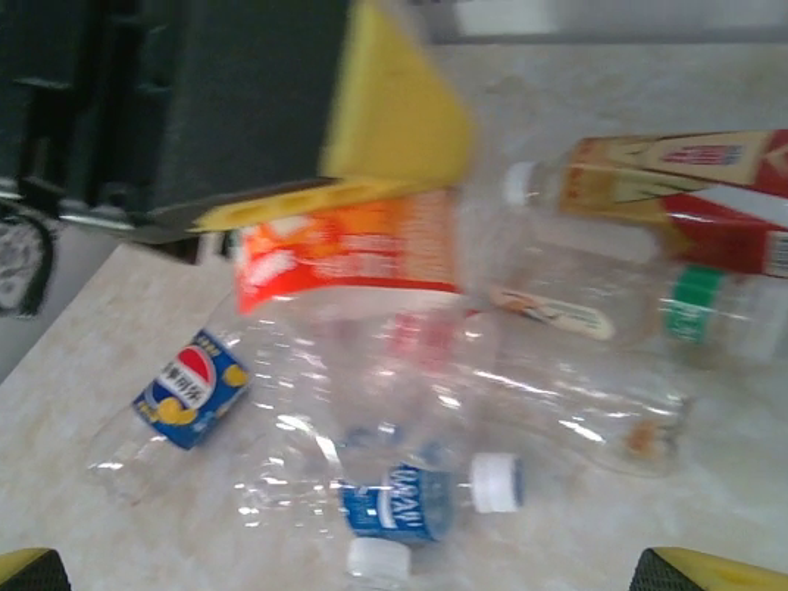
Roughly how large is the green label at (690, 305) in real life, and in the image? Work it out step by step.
Physical size ≈ 3.6 cm
Edges: (680, 338), (702, 268)
Apparent size = √((702 - 680)² + (338 - 268)²) = 73 px
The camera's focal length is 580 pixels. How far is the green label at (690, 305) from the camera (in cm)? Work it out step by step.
Depth = focal length × physical size / apparent size = 580 × 3.6 / 73 = 28.6 cm
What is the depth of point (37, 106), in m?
0.116
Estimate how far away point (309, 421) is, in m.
0.418
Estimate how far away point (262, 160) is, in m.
0.113
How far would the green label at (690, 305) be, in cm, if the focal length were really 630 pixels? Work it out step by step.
Depth = focal length × physical size / apparent size = 630 × 3.6 / 73 = 31.1 cm
